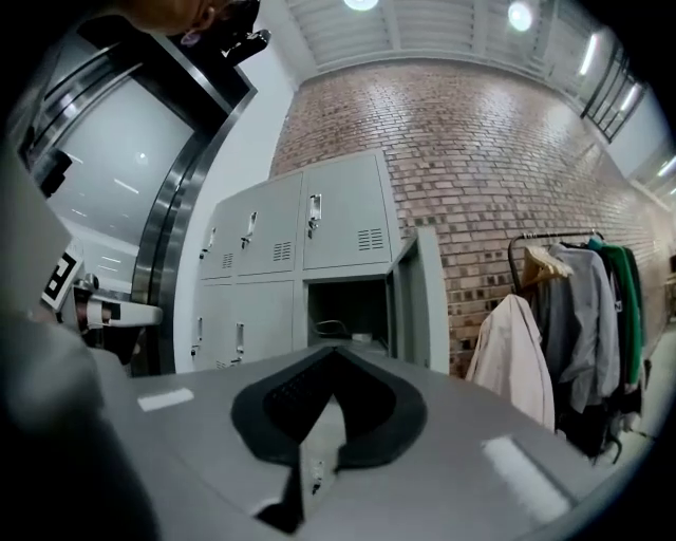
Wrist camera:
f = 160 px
Estimate how far from the lens the spot at (295, 369) is. Answer in cm. Write numbers in words. -> Seven centimetres
